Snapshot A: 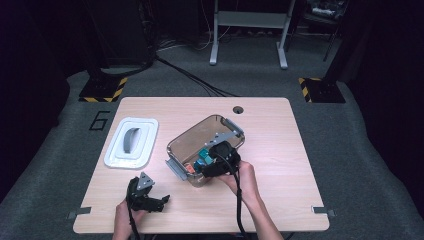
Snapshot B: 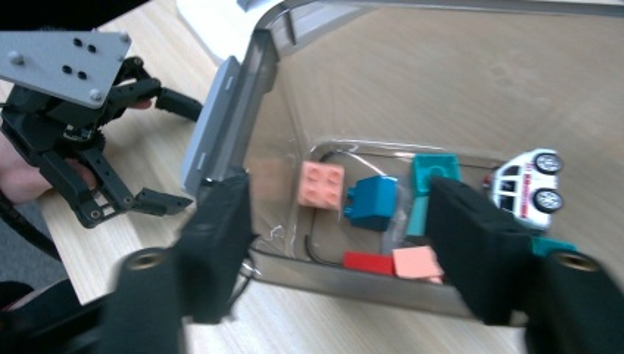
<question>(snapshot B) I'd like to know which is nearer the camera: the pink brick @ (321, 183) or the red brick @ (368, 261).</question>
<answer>the red brick</answer>
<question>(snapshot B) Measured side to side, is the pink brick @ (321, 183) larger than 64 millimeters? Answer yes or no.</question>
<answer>no</answer>
